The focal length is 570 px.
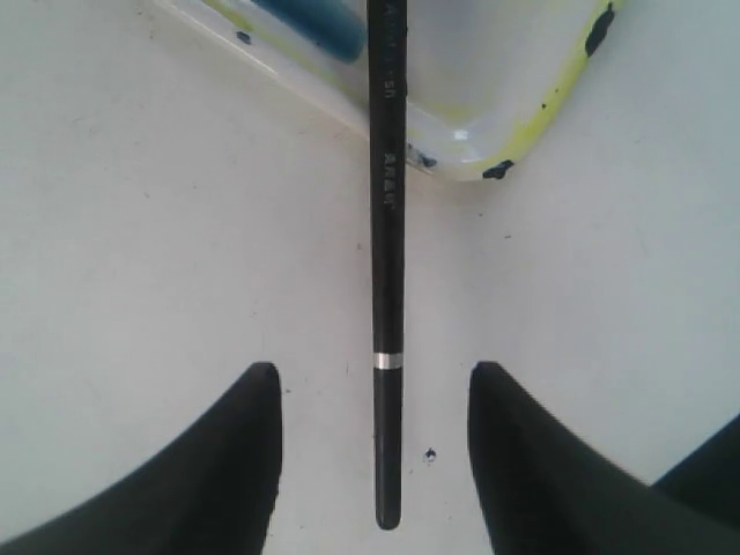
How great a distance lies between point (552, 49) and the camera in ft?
0.604

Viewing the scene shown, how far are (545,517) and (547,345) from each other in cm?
14.8

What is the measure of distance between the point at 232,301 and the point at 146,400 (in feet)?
0.138

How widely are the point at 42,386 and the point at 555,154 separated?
183 millimetres

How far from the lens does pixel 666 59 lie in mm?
200

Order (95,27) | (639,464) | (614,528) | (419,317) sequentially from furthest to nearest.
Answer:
(639,464), (419,317), (95,27), (614,528)

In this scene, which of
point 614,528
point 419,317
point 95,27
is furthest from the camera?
point 419,317

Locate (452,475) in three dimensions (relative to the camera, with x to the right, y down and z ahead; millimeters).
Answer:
(31, 83, 212)

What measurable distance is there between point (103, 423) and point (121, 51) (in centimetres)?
11.4

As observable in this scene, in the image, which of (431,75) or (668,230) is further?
(668,230)

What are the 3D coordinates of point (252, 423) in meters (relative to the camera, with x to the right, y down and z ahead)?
(-0.018, 0.027, 0.089)

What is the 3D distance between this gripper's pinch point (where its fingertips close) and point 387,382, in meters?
0.056

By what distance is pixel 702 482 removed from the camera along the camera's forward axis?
0.237 metres

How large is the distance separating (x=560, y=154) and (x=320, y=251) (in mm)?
90

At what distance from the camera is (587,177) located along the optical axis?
20.2 centimetres

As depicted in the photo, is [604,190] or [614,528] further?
[604,190]

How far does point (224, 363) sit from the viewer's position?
0.187m

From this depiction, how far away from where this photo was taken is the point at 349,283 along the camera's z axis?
19.1 cm

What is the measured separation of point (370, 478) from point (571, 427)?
7.9cm

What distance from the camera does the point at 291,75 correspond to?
0.165m

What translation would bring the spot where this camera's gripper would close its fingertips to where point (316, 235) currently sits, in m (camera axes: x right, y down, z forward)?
(-0.019, -0.037, 0.066)

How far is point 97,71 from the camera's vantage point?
16.5 centimetres

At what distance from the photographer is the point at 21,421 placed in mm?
177

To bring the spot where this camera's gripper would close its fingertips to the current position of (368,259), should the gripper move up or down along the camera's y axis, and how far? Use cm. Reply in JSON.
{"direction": "up", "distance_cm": 2.9}

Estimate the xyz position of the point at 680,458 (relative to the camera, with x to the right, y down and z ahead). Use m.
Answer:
(0.126, 0.083, 0.232)

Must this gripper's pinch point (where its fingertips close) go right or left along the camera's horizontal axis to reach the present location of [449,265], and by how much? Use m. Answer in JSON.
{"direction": "right", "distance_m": 0.026}

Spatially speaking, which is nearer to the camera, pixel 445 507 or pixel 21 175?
pixel 21 175
